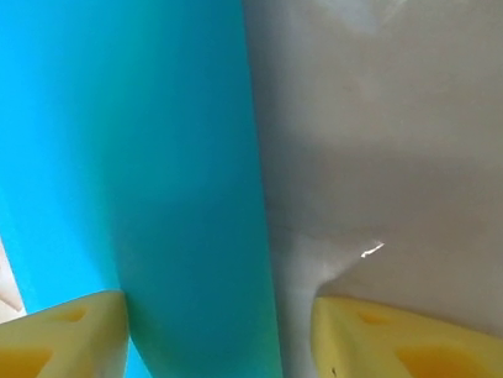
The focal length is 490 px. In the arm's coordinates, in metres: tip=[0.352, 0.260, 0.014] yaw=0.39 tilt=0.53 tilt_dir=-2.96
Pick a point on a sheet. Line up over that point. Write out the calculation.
Sheet: pixel (86, 77)
Spot straight below the gripper: (225, 313)
Gap right in the picture: about -0.027 m
Gap up in the picture: about 0.045 m
Picture right, in the arm's axes = (cos(yaw), sin(yaw)) = (cos(0.39), sin(0.39)) = (0.925, 0.380)
Picture up, in the arm's axes = (-sin(yaw), cos(yaw)) = (-0.380, 0.925)
Move = gap right * picture right + gap up * picture up = -0.027 * (0.925, 0.380) + 0.045 * (-0.380, 0.925) = (-0.042, 0.031) m
New position = tip + move = (0.352, 0.260) + (-0.042, 0.031) = (0.310, 0.291) m
Distance to move = sqrt((-0.042)^2 + 0.031^2) = 0.052 m
Lined up to begin with (within 0.02 m)? 0.052 >= 0.02, so no
